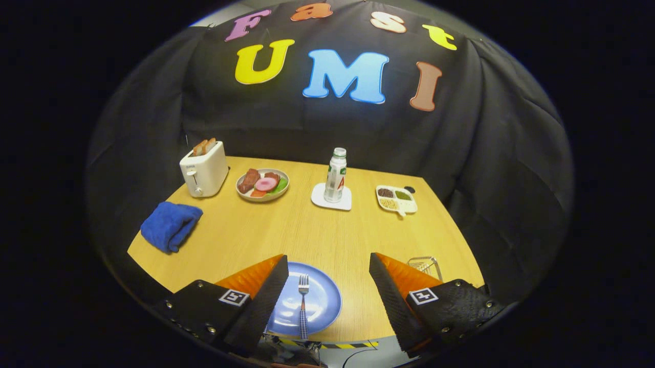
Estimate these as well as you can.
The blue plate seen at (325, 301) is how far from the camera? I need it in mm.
Estimated at 247 mm.
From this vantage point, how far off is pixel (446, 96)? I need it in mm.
Looks like 481 mm.
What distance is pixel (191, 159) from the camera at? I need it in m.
Maybe 0.379 m.
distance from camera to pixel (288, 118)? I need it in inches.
About 24.3 in from the camera.
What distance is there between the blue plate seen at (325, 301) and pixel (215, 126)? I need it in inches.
roughly 35.7 in
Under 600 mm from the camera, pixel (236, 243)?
Yes.
